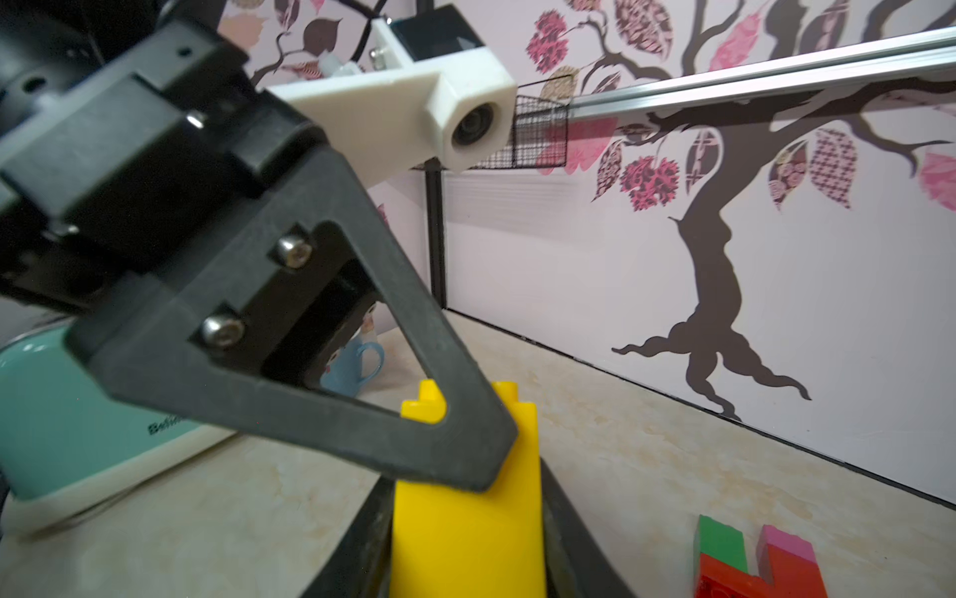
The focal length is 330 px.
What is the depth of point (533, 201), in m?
0.67
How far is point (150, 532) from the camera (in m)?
0.35
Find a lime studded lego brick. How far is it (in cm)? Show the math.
Pixel: (718, 540)
Opposite edges: (719, 560), (728, 525)
Apparent size = sqrt((728 - 719)^2 + (560 - 525)^2) = 36 px
Actual size ≈ 3.3 cm
Depth = focal length * actual size / apparent size = 330 * 3.3 / 36 = 30.2 cm
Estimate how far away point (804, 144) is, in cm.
40.1
